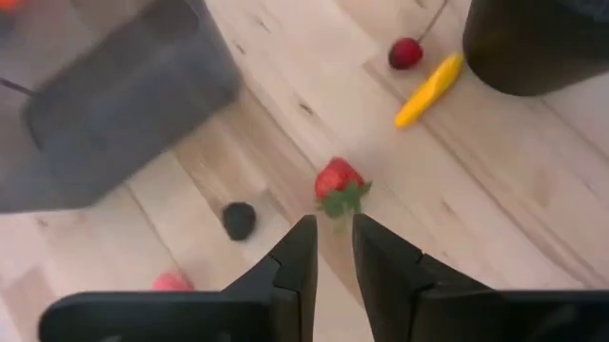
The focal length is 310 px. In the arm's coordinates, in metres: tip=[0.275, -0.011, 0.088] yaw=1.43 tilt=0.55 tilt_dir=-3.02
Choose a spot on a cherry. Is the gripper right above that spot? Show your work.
Cherry: pixel (405, 52)
Spot straight below the gripper: (344, 225)
Offset right in the image ≈ 0.045 m
Offset up in the image ≈ 0.119 m
Image right, in the arm's axes = (cos(yaw), sin(yaw)) = (cos(1.43), sin(1.43)) = (0.140, 0.990)
Image up, in the arm's axes = (-sin(yaw), cos(yaw)) = (-0.990, 0.140)
Move = offset right · image right + offset up · image up = 0.045 · (0.140, 0.990) + 0.119 · (-0.990, 0.140) = (-0.112, 0.061) m
Goal = tip + move = (0.275, -0.011) + (-0.112, 0.061) = (0.163, 0.050) m
Length of the move = √((-0.112)² + 0.061²) = 0.128 m
Lined up (within 0.02 m)? 0.128 ≥ 0.02, so no
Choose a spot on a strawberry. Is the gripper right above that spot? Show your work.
Strawberry: pixel (339, 182)
Spot straight below the gripper: (344, 225)
Offset right in the image ≈ -0.003 m
Offset up in the image ≈ 0.027 m
Image right, in the arm's axes = (cos(yaw), sin(yaw)) = (cos(1.43), sin(1.43)) = (0.140, 0.990)
Image up, in the arm's axes = (-sin(yaw), cos(yaw)) = (-0.990, 0.140)
Move = offset right · image right + offset up · image up = -0.003 · (0.140, 0.990) + 0.027 · (-0.990, 0.140) = (-0.027, 0.001) m
Goal = tip + move = (0.275, -0.011) + (-0.027, 0.001) = (0.248, -0.010) m
Length of the move = √((-0.027)² + 0.001²) = 0.027 m
Lined up (within 0.02 m)? 0.027 ≥ 0.02, so no
